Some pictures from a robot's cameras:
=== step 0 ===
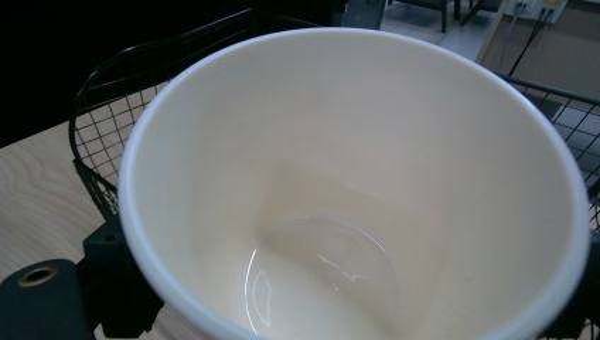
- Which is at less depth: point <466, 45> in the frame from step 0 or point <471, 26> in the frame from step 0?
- Point <466, 45> in the frame from step 0 is nearer.
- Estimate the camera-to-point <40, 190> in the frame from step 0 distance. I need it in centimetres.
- It's about 33 centimeters away.
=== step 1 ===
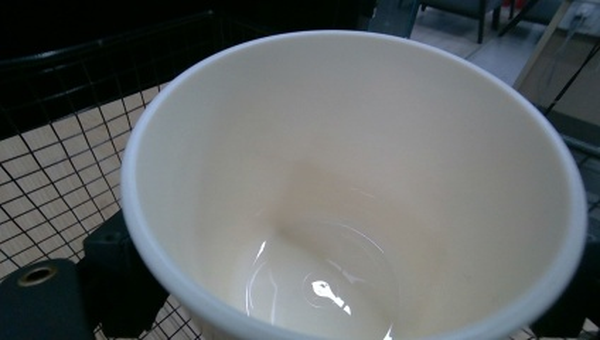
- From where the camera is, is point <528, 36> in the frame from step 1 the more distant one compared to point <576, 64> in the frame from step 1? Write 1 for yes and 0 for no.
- 1
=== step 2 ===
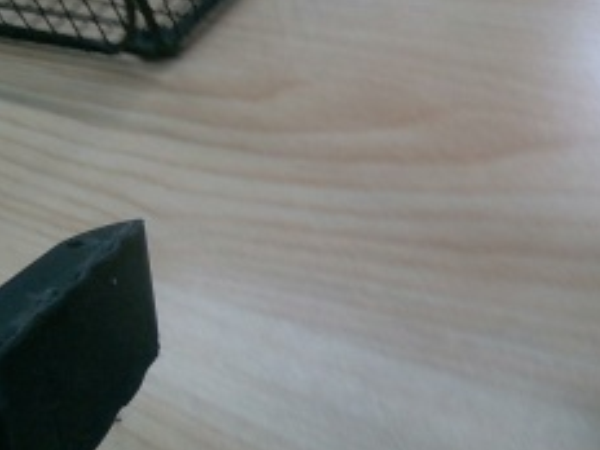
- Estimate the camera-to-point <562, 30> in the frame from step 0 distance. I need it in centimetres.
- Point <562, 30> in the frame from step 0 sits about 111 centimeters away.
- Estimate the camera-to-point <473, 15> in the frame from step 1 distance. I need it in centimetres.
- Around 260 centimeters.
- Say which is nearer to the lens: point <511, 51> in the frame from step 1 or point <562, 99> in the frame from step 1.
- Point <562, 99> in the frame from step 1 is closer.
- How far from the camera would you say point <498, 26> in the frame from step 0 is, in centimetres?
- Maybe 120 centimeters.
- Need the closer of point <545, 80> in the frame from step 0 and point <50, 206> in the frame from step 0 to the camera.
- The closer one is point <50, 206> in the frame from step 0.
